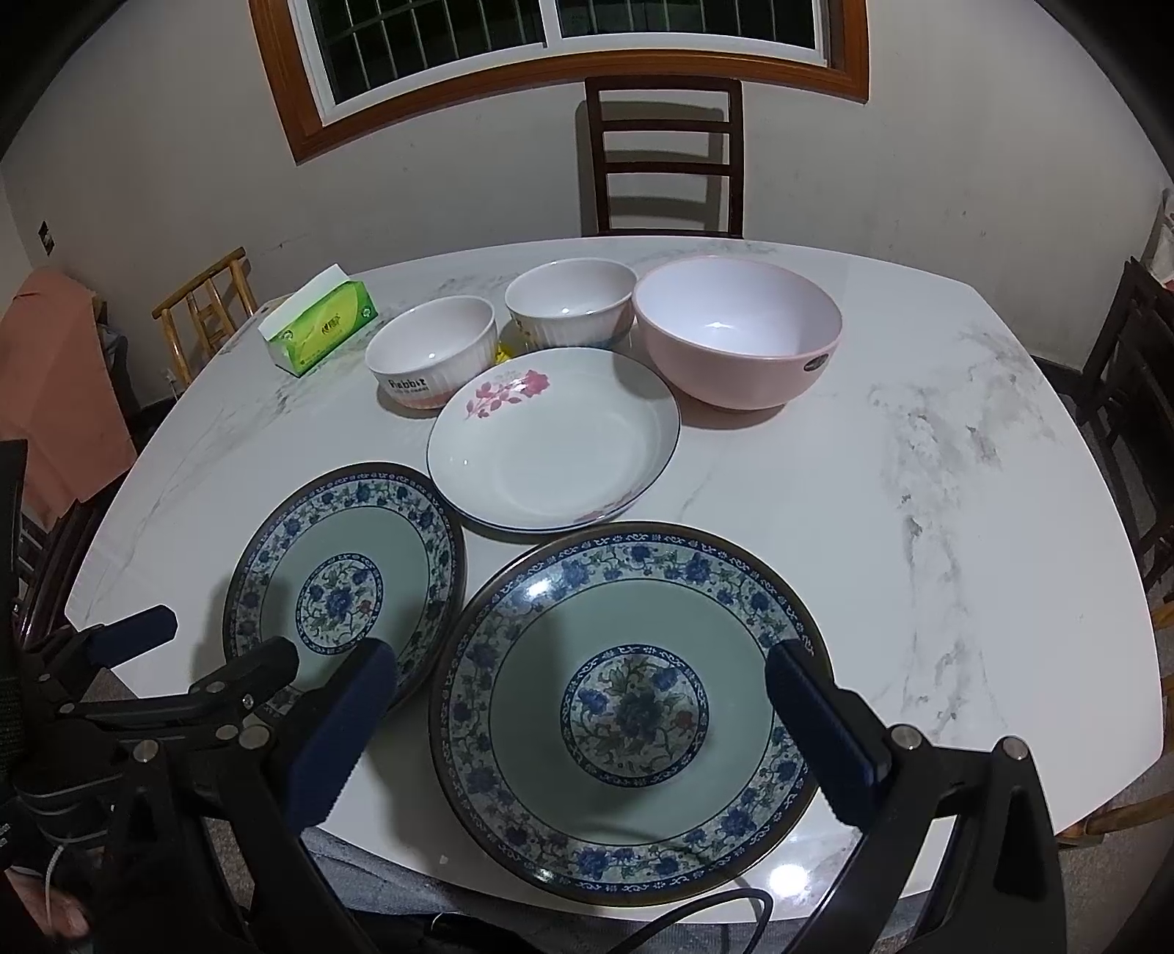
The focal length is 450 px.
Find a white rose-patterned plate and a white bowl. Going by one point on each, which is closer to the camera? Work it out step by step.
White rose-patterned plate: at (552, 439), depth ≈ 33.0 cm
White bowl: at (438, 346), depth ≈ 38.8 cm
Compare the depths: 33.0 < 38.8
Closer: white rose-patterned plate
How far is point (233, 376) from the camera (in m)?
0.517
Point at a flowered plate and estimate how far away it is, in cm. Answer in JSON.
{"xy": [360, 555], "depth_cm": 28.2}
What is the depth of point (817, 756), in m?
0.074
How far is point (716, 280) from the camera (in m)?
0.325
